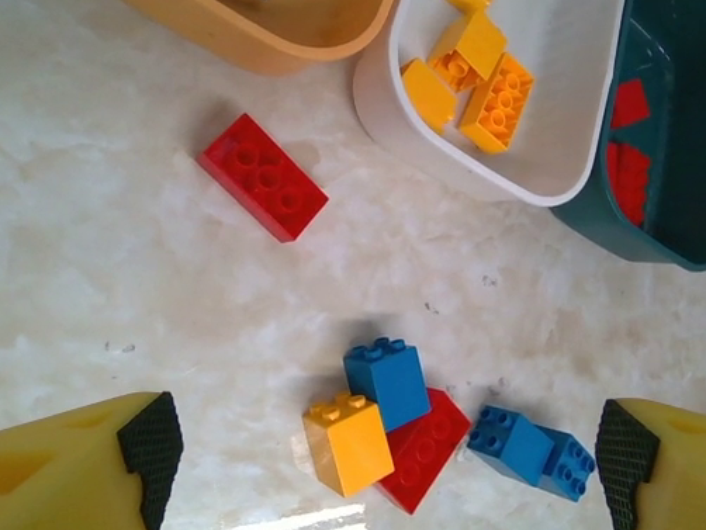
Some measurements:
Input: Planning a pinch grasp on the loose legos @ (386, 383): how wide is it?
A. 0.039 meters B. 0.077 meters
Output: A. 0.039 meters
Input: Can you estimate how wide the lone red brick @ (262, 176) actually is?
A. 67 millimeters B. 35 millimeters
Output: B. 35 millimeters
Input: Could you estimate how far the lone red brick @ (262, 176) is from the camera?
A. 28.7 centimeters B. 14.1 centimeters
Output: A. 28.7 centimeters
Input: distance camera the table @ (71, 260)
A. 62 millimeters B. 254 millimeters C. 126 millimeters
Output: B. 254 millimeters
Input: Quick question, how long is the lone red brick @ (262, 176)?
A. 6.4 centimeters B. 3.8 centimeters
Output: A. 6.4 centimeters
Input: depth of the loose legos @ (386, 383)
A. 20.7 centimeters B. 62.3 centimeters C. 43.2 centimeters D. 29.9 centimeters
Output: D. 29.9 centimeters
